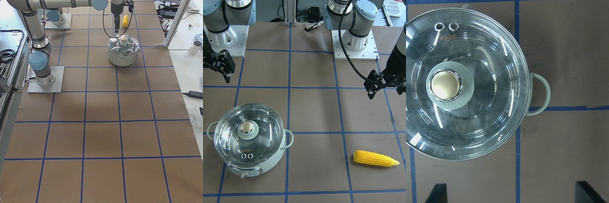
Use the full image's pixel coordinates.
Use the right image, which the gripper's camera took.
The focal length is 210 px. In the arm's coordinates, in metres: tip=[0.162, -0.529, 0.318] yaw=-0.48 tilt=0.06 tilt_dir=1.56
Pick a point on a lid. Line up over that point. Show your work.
Lid: at (454, 82)
Going straight down, the gripper lands at: (505, 141)
Gap right in the image ≈ -0.066 m
Gap up in the image ≈ 0.090 m
Image right, in the arm's axes = (cos(yaw), sin(yaw)) = (cos(-0.48), sin(-0.48)) = (0.887, -0.462)
Image up, in the arm's axes = (-sin(yaw), cos(yaw)) = (0.462, 0.887)
Move = gap right × image right + gap up × image up = -0.066 × (0.887, -0.462) + 0.090 × (0.462, 0.887) = (-0.017, 0.110) m
Goal = tip + move = (0.162, -0.529) + (-0.017, 0.110) = (0.145, -0.419) m
Distance to move = √((-0.017)² + 0.110²) = 0.111 m
Lined up to begin with (within 0.02 m)? 0.111 ≥ 0.02, so no
